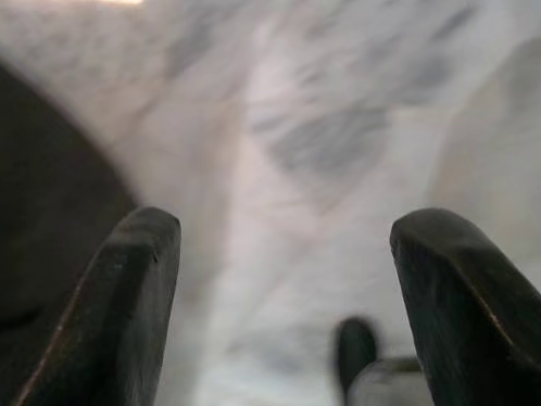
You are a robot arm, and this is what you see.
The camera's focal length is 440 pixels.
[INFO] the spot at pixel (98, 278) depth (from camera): 3 in.
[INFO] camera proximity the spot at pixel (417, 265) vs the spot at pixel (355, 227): The spot at pixel (417, 265).
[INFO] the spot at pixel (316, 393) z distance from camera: 25 in.
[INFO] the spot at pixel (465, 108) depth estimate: 27 in.
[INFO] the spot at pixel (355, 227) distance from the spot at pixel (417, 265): 23 in.
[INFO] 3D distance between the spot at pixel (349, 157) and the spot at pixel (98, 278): 25 in.
